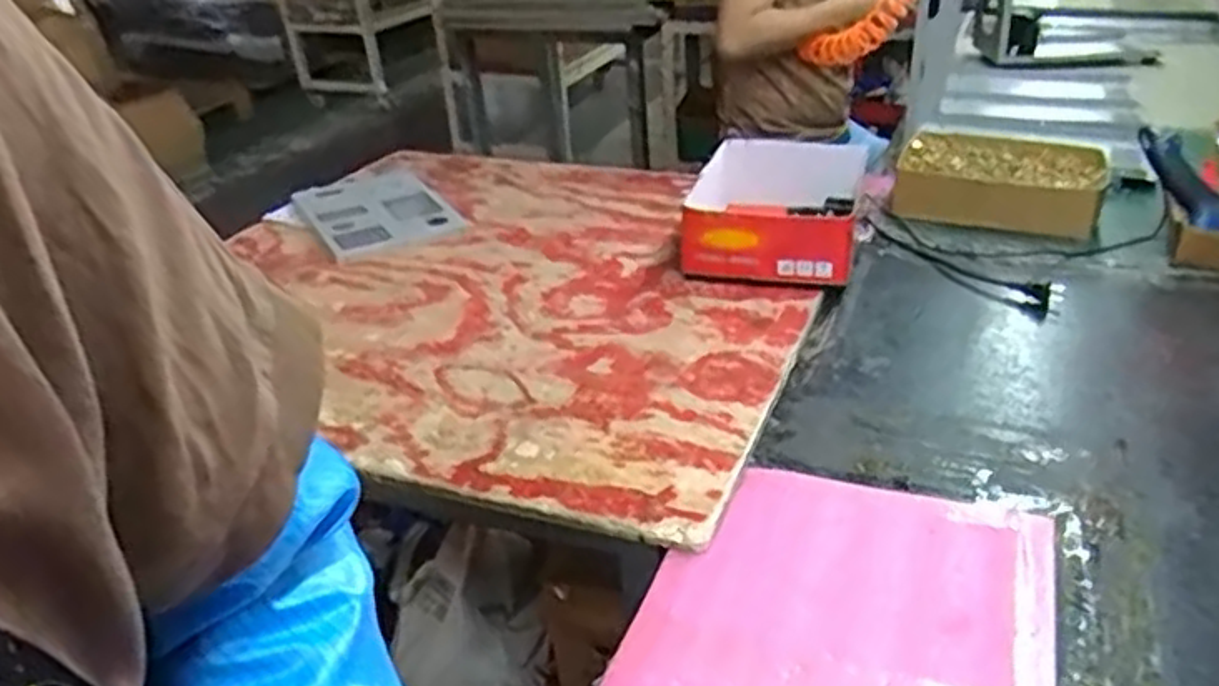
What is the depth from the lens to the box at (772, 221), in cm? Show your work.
Opposite edges: (680, 214), (855, 214)
Real size across the line of sight ≈ 22.2 cm
Size in pixels = 855 − 680 = 175 px
Focal length ≈ 930 px
Distance = focal length × real size ÷ size in pixels = 930 × 22.2 ÷ 175 = 118.0 cm
